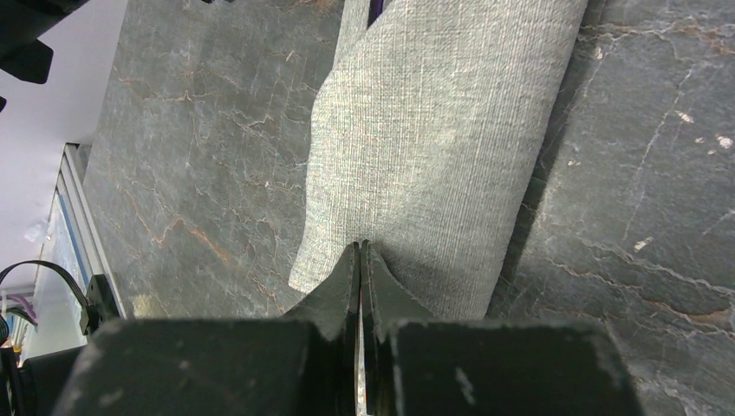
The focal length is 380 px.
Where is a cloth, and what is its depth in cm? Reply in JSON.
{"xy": [437, 93], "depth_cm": 12.1}
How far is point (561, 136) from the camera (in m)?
0.120
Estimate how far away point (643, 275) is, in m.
0.106
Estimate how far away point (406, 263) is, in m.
0.131
